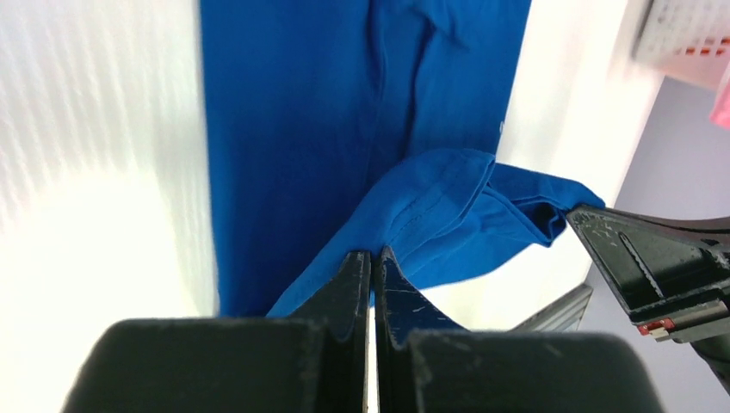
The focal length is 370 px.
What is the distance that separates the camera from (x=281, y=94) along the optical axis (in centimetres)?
19.4

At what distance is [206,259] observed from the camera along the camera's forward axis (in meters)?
0.206

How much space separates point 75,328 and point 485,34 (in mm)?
310

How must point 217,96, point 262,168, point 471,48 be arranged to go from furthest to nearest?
point 471,48
point 262,168
point 217,96

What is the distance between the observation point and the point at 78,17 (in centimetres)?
13.8

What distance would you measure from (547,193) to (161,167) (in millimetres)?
229

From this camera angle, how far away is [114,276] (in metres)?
0.179

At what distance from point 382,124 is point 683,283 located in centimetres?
22.4

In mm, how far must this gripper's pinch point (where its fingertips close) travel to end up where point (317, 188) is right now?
91

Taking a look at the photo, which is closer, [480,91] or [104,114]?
[104,114]

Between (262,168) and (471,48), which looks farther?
(471,48)

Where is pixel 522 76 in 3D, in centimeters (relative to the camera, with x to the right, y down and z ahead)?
(13.6, -11.7, 33.1)

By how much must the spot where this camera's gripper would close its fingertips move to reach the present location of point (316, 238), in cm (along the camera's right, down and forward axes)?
(-3.5, 0.1, 8.8)

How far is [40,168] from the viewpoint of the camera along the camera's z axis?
0.484 ft

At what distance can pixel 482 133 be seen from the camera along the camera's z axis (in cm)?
31.3

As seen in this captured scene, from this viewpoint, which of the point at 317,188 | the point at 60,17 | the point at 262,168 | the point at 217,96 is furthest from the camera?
the point at 317,188

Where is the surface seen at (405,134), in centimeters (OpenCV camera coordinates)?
(2.3, -4.9, 25.6)

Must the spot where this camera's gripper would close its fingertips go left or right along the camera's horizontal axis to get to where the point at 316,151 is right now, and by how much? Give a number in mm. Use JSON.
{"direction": "left", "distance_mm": 32}

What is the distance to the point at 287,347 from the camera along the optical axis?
32 millimetres

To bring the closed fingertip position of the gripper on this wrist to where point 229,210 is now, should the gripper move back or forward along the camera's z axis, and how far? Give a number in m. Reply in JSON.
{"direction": "forward", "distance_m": 0.051}

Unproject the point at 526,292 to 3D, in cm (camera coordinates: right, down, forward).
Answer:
(22.5, 12.4, 53.8)

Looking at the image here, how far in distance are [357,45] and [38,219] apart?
173mm

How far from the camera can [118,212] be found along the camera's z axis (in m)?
0.170

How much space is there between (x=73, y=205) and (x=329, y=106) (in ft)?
0.431

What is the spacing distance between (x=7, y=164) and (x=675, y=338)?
366 mm

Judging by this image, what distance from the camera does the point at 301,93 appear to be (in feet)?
0.659

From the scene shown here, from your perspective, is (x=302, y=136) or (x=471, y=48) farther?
(x=471, y=48)
